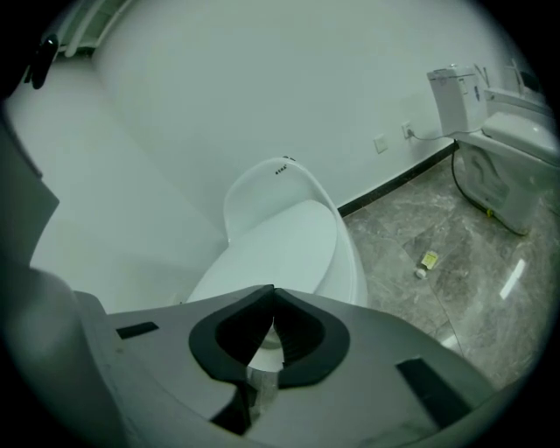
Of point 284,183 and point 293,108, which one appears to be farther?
point 293,108

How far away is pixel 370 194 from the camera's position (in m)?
0.733

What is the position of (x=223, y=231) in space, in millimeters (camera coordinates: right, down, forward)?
(-419, 69, 956)

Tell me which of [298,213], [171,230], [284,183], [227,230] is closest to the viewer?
[298,213]

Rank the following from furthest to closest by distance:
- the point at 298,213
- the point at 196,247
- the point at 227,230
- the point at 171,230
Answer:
the point at 196,247 > the point at 171,230 > the point at 227,230 > the point at 298,213

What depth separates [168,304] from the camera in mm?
424

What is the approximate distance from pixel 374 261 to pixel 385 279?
4.15 inches

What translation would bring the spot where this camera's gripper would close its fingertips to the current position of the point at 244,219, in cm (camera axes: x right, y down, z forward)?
(-12.5, -6.5, 39.3)

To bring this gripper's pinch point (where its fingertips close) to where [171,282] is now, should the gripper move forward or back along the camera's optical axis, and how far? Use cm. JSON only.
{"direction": "forward", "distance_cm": 38.3}

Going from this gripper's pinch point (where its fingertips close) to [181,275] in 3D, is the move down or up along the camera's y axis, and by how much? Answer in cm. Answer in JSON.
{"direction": "down", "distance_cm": 21.6}

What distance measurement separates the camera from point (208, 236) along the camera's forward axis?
32.98 inches

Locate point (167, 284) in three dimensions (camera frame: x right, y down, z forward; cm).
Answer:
(-51.4, 28.9, 46.7)

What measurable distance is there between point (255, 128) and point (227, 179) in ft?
1.077

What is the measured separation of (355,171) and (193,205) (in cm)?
107.3

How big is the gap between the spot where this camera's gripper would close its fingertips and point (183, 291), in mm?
682

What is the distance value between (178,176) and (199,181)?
0.170 metres

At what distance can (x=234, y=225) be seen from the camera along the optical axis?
1.639 ft

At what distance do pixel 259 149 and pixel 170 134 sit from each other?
563 millimetres

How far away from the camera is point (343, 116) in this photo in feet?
1.689

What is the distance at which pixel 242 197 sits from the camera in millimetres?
476

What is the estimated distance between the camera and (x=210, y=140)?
0.603 m

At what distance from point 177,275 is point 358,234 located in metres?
0.986

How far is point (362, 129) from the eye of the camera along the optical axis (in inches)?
21.09

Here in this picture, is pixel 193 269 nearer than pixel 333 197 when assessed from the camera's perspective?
Yes

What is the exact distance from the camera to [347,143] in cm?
59.0

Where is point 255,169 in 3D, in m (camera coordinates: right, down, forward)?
(-0.083, -0.187, 0.441)
